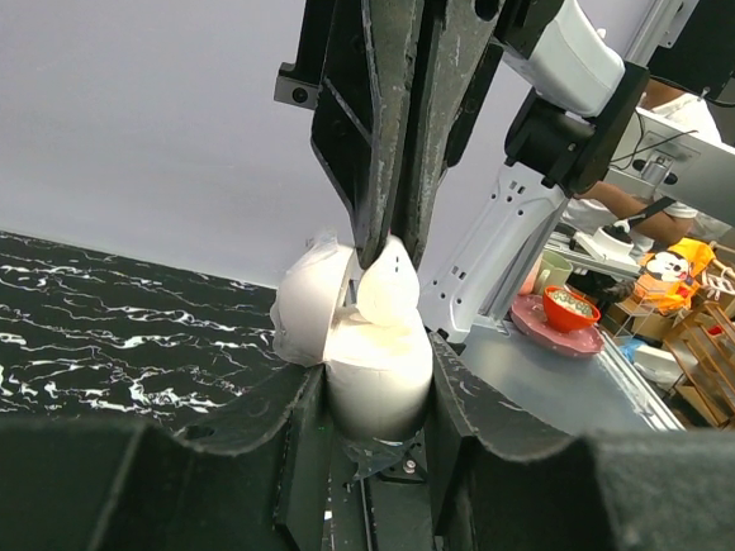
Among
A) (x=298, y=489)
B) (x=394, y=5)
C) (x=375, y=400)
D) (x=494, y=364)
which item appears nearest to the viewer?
(x=298, y=489)

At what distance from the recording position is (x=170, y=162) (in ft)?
2.406

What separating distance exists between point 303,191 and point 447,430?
0.730m

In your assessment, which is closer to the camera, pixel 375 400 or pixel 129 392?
pixel 375 400

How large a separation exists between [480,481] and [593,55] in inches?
16.71

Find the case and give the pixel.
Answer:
(378, 370)

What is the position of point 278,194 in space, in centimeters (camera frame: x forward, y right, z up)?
(77.9, -13.9, 12.7)

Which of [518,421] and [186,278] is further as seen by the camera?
[186,278]

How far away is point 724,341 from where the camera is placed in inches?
97.50

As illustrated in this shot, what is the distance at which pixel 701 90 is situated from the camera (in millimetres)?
803

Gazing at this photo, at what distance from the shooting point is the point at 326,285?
111 mm

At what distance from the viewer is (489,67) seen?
0.578 ft

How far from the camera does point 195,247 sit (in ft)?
2.647

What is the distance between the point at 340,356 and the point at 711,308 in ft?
10.249

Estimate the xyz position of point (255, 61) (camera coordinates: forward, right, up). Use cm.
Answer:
(67.6, -15.2, 29.1)

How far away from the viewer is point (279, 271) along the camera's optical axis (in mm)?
847

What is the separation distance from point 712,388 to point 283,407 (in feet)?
9.893

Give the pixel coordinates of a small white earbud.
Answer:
(389, 288)

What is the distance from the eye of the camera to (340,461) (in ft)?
1.773
